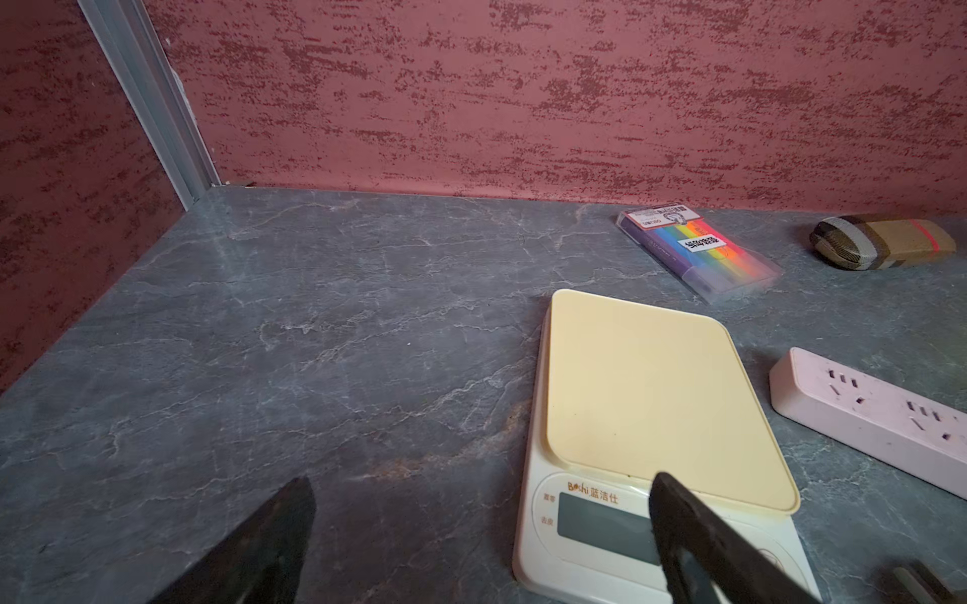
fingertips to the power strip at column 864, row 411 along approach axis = 9.7 cm
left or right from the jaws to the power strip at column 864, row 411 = right
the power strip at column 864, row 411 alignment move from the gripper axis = right by 24.1 cm and down by 6.7 cm
